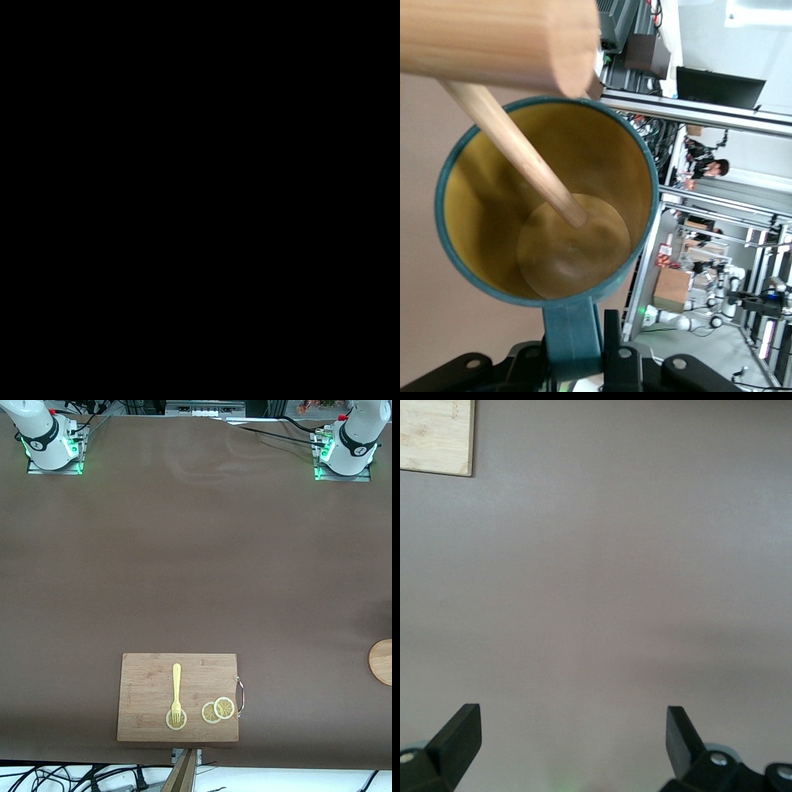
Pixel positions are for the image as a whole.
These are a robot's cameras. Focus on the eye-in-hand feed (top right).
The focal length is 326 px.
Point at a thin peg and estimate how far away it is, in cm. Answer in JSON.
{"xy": [515, 154], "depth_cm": 11.3}
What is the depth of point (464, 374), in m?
0.103
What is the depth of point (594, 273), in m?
0.171
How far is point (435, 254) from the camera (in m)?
0.438
